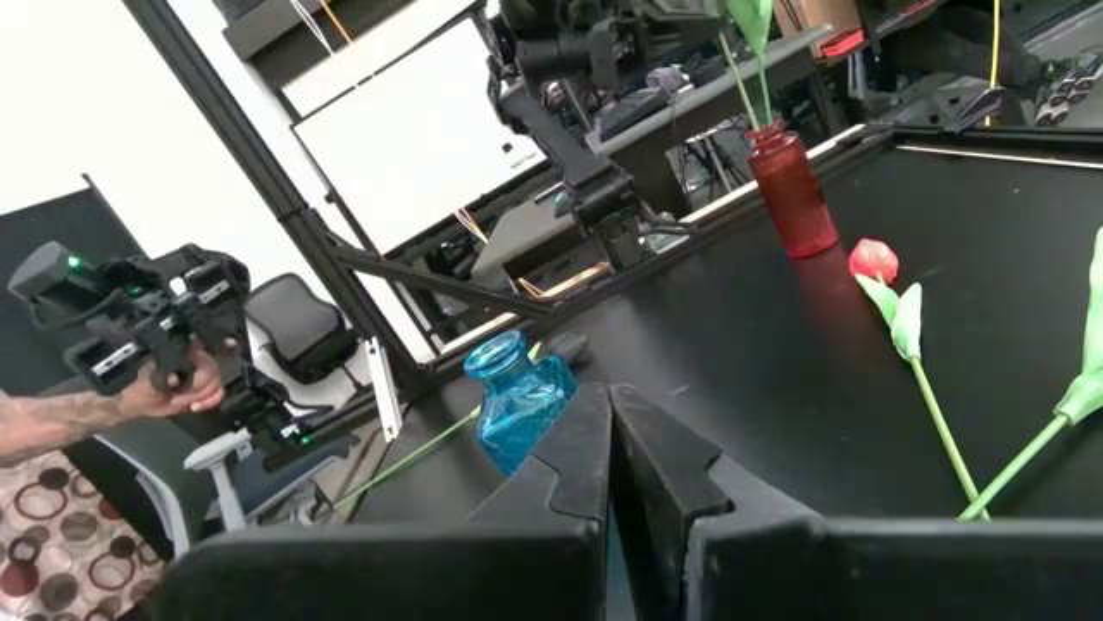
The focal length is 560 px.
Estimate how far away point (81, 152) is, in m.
2.392
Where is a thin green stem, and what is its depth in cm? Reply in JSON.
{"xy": [1059, 423], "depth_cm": 25.6}
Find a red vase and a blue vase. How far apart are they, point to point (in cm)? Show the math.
Red vase: pixel (790, 190), depth ≈ 54.2 cm
Blue vase: pixel (529, 388), depth ≈ 38.0 cm
Difference in the image plane ≈ 29.6 cm
Depth difference = 54.2 − 38.0 = 16.2 cm
Straight-line distance = √(difference in the image plane² + depth difference²) = √(29.6² + 16.2²) = 33.7 cm
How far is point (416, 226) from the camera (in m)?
3.440
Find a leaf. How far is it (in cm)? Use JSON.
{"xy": [909, 309], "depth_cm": 38.4}
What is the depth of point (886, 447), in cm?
30.6
